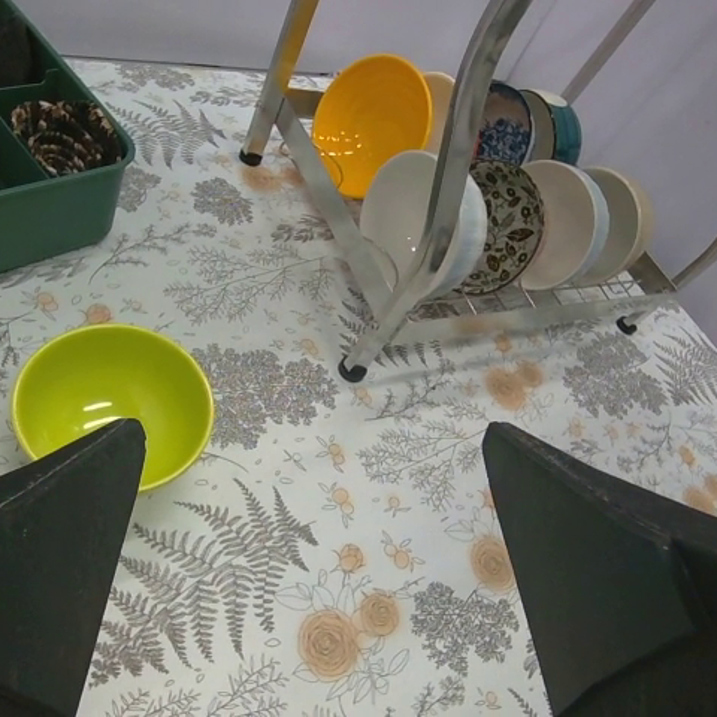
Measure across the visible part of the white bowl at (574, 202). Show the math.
True size ≈ 10.2 cm
Edges: (564, 283), (566, 165)
Size in the image = sqrt((566 - 564)^2 + (283 - 165)^2) = 118 px
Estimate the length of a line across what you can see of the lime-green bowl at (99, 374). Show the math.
True size ≈ 11.0 cm
Edges: (21, 373), (210, 429)
Size in the image = sqrt((210 - 21)^2 + (429 - 373)^2) = 197 px
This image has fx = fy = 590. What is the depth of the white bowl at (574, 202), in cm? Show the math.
Depth = focal length * true size / size in the image = 590 * 10.2 / 118 = 51.0 cm
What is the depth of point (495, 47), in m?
0.31
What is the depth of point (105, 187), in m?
0.41
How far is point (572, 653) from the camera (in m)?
0.10
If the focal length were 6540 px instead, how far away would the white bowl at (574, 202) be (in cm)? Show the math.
Depth = focal length * true size / size in the image = 6540 * 10.2 / 118 = 565.3 cm
